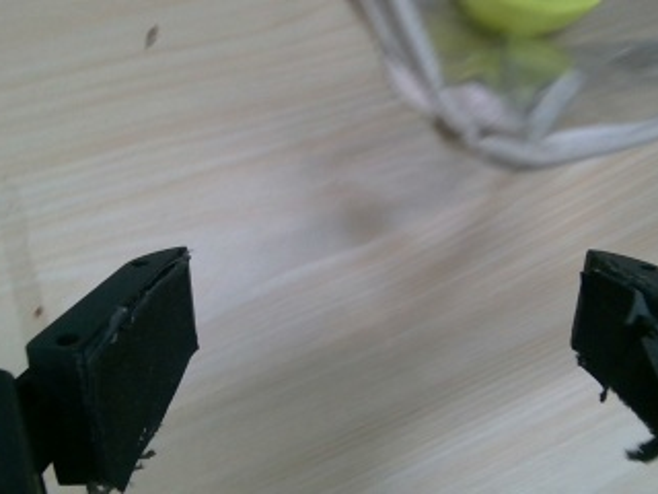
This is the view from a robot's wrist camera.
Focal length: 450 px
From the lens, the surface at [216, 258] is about 19.4 centimeters away.
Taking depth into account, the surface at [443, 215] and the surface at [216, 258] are 10.4 centimeters apart.
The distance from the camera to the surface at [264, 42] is 24.5 centimeters.
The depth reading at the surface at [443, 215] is 20.6 centimeters.
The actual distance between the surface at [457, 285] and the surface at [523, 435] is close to 6.4 centimeters.
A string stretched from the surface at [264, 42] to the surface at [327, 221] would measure 11.4 centimeters.
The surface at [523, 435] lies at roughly 17.0 centimeters from the camera.
